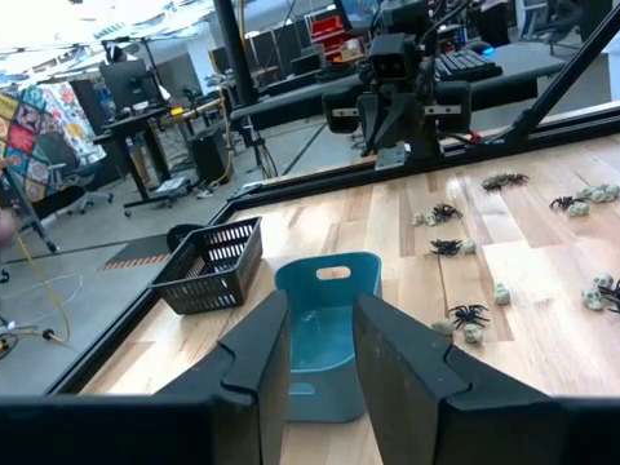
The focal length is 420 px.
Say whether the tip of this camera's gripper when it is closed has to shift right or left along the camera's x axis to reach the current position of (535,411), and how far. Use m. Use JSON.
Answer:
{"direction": "right", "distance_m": 0.020}

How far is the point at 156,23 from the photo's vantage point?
4.761 m

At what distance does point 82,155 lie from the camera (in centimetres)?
535.7

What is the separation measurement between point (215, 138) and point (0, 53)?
261.7cm

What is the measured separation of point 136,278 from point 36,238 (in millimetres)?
2465

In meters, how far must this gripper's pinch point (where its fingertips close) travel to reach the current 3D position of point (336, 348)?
0.265

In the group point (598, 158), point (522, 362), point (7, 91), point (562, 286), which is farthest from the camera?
point (7, 91)

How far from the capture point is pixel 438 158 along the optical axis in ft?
2.337

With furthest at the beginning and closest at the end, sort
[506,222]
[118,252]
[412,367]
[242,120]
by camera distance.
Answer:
[118,252] > [242,120] > [506,222] > [412,367]

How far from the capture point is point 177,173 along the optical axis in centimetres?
495.4

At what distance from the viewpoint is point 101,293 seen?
2.836m

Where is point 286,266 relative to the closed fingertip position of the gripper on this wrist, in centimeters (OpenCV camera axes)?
(-2.7, 1.3, 29.4)

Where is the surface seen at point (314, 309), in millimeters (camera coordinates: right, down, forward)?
(4, 76, 415)

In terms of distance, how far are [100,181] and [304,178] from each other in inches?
219.96

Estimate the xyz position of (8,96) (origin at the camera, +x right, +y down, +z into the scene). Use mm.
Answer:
(-3703, -1672, 4874)

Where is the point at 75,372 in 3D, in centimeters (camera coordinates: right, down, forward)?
(-24.0, 14.4, 40.9)

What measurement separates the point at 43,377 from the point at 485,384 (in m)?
2.545

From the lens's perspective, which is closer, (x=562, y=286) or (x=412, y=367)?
(x=412, y=367)

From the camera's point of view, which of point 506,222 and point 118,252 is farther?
point 118,252

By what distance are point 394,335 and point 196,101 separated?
5365mm

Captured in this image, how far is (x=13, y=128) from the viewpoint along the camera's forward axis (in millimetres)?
4921

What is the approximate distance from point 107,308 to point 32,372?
0.582 meters

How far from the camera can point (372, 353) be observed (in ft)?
0.293

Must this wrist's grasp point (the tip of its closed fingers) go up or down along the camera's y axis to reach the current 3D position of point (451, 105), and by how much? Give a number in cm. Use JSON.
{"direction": "up", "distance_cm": 17.4}

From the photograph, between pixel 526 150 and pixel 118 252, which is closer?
pixel 526 150

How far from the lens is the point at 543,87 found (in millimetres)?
944

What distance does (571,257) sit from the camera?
1.301 feet
